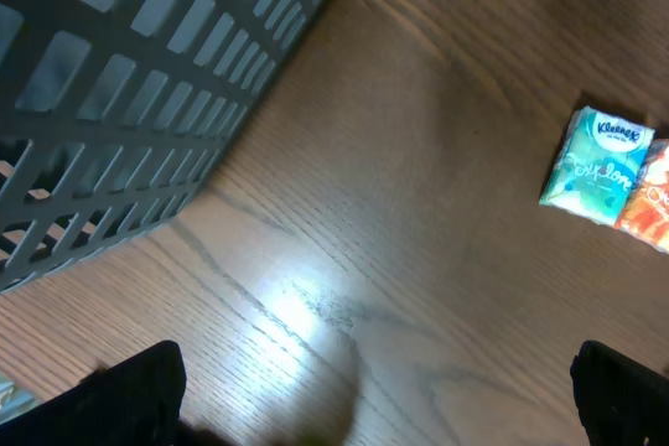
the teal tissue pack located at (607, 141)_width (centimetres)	5.4
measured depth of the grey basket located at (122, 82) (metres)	0.153
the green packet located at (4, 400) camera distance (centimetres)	36.3
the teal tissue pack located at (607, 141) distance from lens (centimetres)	28.2
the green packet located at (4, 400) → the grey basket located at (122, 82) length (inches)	15.2
